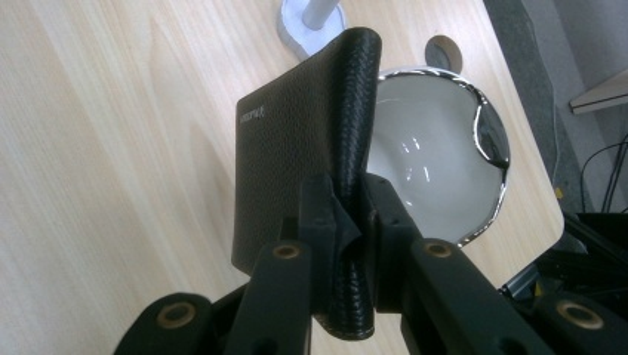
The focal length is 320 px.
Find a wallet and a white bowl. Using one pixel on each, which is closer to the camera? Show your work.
Wallet: pixel (296, 148), depth: about 13.4 cm
White bowl: pixel (437, 161), depth: about 24.8 cm
Compare the depths: 13.4 < 24.8
Closer: wallet
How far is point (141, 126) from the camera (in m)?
0.237
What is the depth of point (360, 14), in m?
0.305
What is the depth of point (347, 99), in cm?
10.1
